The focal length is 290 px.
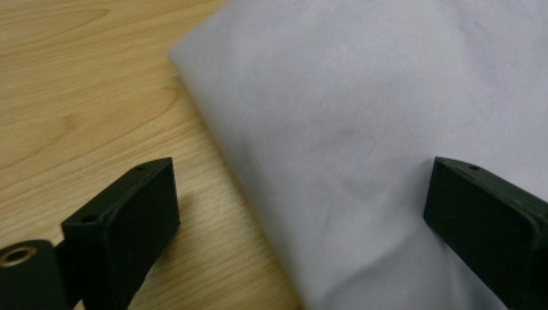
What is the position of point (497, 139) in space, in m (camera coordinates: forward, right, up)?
(0.108, 0.084, 0.006)

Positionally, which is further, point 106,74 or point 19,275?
point 106,74

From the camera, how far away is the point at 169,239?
9.5cm

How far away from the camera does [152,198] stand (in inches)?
2.93

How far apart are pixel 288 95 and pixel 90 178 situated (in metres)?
0.08

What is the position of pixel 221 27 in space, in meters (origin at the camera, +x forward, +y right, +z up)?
(0.117, -0.022, 0.052)

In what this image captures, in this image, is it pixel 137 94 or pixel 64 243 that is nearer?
pixel 64 243

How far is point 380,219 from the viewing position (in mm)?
93

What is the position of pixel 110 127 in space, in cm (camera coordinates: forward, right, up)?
(11.3, -6.5, 1.1)

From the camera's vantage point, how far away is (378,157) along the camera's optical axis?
0.10 meters

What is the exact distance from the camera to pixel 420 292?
8.4cm

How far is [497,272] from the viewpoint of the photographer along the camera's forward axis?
6.5 cm

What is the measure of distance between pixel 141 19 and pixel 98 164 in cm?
8.0

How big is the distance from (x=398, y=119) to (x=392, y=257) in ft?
0.16

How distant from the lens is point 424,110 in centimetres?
11.0

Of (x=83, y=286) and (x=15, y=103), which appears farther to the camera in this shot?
(x=15, y=103)

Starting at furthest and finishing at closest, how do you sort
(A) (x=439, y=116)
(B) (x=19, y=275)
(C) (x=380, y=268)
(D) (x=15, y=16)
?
(D) (x=15, y=16) > (A) (x=439, y=116) > (C) (x=380, y=268) > (B) (x=19, y=275)

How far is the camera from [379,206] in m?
0.10

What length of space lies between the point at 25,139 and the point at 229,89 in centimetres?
8.1

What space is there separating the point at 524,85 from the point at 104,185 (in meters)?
0.18

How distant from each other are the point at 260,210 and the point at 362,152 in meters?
0.04

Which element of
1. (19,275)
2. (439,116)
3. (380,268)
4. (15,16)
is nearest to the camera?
(19,275)

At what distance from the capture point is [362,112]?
0.11 m
